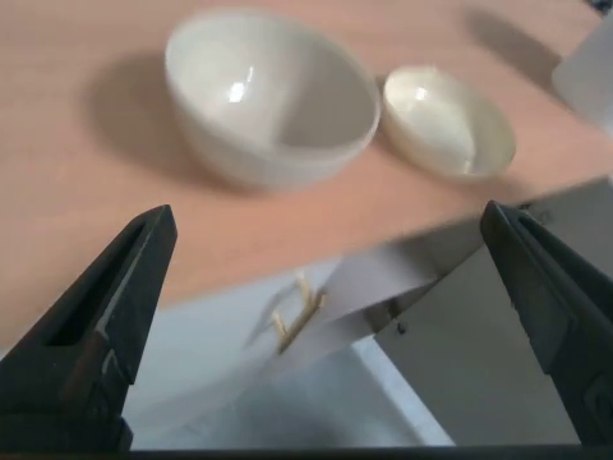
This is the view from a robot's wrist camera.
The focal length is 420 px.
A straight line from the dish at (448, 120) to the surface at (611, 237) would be 29 cm long.
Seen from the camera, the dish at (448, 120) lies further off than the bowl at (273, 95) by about 11 cm.
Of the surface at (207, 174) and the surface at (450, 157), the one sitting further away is the surface at (450, 157).
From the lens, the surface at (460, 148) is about 41 cm away.
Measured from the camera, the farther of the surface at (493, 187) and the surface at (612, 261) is the surface at (612, 261).
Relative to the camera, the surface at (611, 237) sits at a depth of 54 cm.
